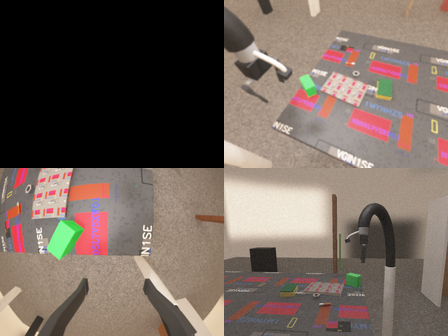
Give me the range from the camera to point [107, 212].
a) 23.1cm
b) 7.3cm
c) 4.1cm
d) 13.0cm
a
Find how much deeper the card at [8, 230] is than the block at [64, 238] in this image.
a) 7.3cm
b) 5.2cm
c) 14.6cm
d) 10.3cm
b
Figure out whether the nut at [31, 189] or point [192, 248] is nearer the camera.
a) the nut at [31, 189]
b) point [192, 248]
a
